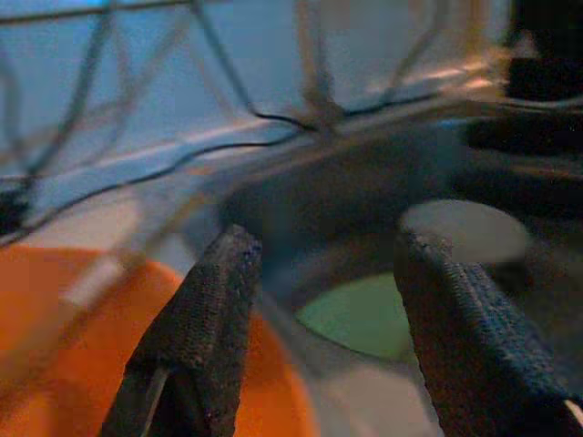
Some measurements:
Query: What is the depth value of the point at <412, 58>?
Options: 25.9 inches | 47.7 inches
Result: 25.9 inches
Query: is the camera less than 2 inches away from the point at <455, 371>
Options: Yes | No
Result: No
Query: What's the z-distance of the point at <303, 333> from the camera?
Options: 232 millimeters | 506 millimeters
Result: 232 millimeters
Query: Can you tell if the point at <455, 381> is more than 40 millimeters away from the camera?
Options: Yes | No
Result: Yes
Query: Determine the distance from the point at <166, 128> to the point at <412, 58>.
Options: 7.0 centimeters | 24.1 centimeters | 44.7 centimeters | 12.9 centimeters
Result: 44.7 centimeters
